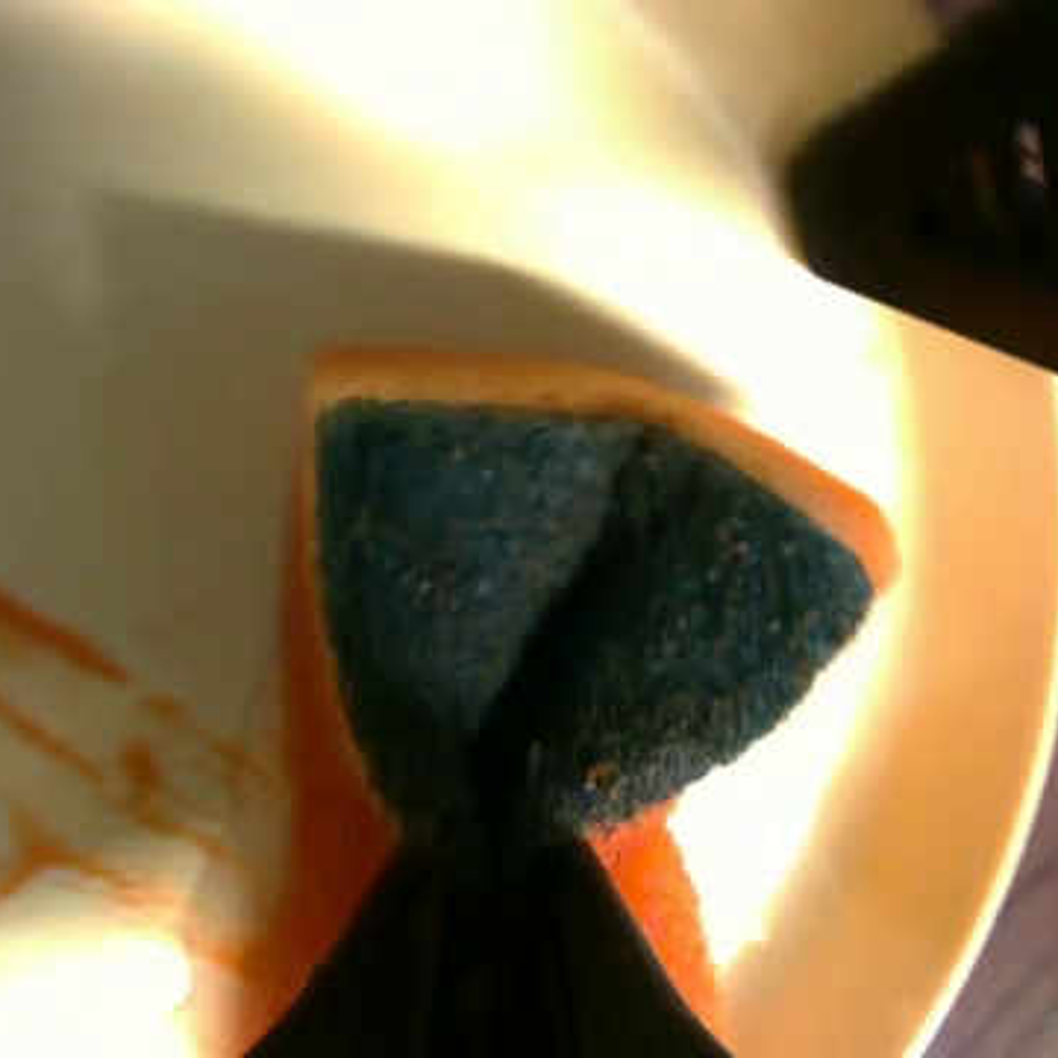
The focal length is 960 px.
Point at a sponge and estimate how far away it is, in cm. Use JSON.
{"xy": [606, 571], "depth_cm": 8.1}
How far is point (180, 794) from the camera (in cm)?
10.2
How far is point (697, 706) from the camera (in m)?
0.08
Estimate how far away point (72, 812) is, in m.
0.10
